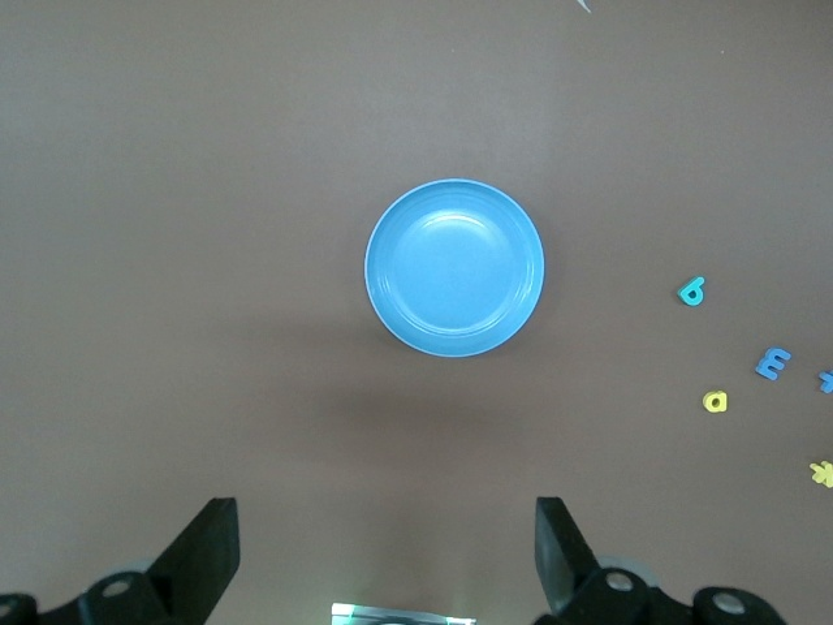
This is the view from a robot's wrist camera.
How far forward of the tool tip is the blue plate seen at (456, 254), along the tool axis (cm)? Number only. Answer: 41.6
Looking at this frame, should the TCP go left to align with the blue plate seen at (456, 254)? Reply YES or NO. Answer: NO
